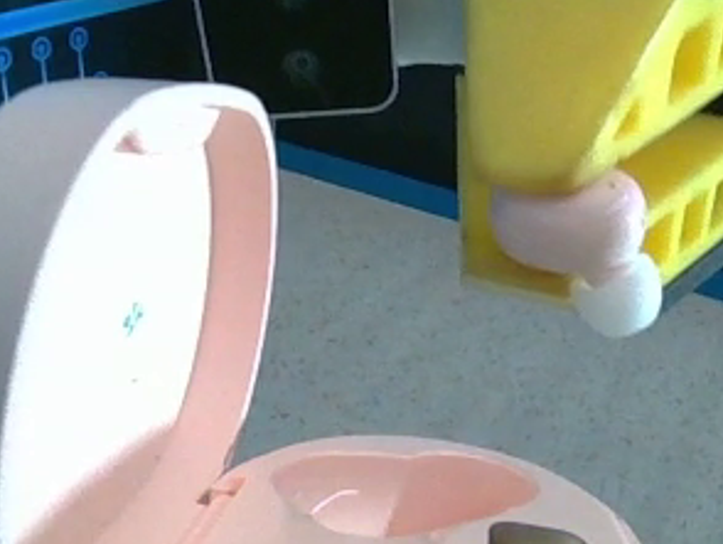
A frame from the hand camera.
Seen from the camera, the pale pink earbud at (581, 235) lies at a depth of 4.8 inches.
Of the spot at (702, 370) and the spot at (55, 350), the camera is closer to the spot at (55, 350).
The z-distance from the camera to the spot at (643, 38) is 4.6 inches.
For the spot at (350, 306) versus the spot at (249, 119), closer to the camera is the spot at (249, 119).
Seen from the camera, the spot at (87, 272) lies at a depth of 2.8 inches.
